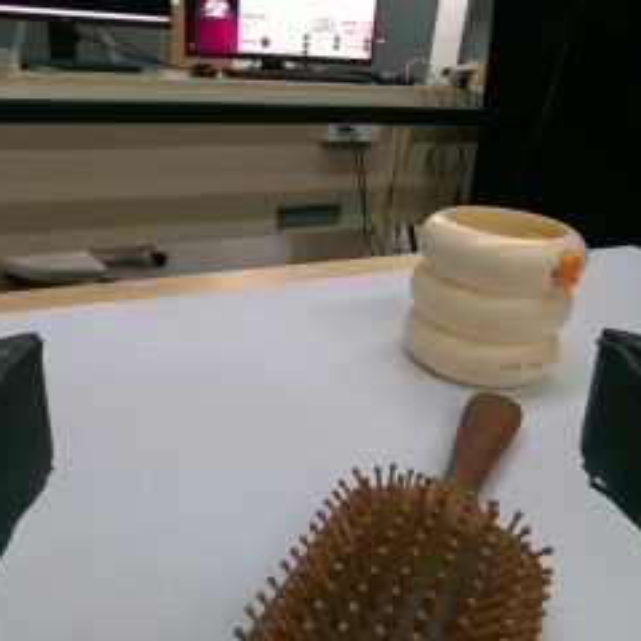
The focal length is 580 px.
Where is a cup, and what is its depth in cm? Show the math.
Pixel: (495, 295)
Opposite edges: (412, 286), (570, 309)
Size in the image = sqrt((570 - 412)^2 + (309 - 286)^2) = 160 px
Actual size ≈ 9.6 cm
Depth = focal length * actual size / size in the image = 580 * 9.6 / 160 = 34.8 cm
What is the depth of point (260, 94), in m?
1.458
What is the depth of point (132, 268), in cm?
218.6
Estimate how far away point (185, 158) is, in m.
1.495
